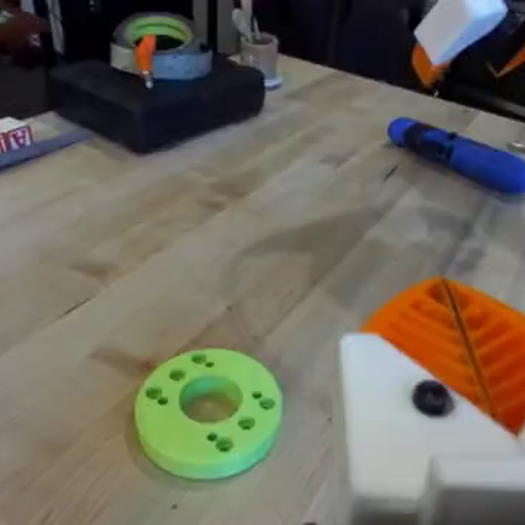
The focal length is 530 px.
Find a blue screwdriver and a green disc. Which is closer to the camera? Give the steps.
Blue screwdriver: pixel (486, 165), depth ≈ 64.6 cm
Green disc: pixel (207, 401), depth ≈ 34.2 cm
Depths: 34.2 < 64.6
Closer: green disc
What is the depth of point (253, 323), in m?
0.415
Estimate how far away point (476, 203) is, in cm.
62.7
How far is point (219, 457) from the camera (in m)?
0.296
